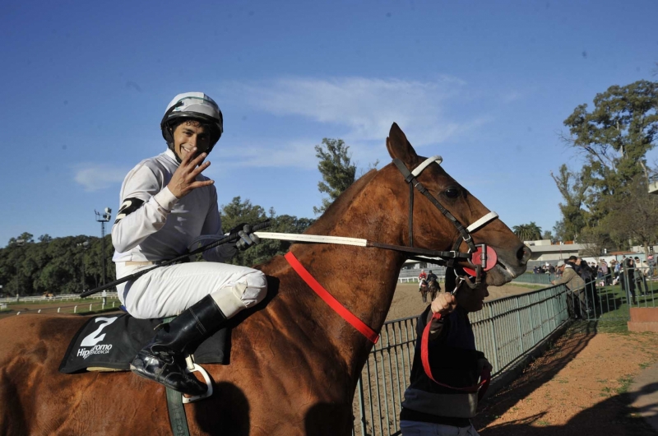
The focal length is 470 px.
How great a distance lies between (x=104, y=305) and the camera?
113 feet

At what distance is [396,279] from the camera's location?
3.06 meters

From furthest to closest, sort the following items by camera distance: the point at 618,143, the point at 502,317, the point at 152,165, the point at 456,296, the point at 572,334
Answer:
the point at 618,143 > the point at 572,334 > the point at 502,317 > the point at 456,296 > the point at 152,165

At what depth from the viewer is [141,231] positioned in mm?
2516

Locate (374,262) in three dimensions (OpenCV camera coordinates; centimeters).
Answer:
(28, 27, 288)

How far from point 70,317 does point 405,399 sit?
105 inches

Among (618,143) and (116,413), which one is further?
(618,143)

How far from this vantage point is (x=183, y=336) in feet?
8.03

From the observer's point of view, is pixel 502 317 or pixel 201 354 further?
pixel 502 317

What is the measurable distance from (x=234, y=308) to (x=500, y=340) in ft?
28.3

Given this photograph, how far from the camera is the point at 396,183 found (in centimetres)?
302

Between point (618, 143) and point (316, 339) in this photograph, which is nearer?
point (316, 339)

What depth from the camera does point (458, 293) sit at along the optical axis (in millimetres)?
3963

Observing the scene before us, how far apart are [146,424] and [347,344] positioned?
45.0 inches

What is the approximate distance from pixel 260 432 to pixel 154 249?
129cm

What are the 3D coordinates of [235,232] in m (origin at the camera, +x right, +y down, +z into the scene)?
(-0.63, 0.10, 3.17)

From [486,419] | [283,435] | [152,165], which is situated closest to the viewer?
[283,435]

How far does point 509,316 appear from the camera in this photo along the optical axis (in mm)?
10539

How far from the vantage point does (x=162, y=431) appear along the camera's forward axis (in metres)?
2.45

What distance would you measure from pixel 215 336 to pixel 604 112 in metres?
60.6

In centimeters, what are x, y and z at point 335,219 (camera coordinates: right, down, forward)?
(4, 1, 300)

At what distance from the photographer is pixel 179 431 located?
2.41 meters

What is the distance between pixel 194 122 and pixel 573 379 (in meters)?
9.45
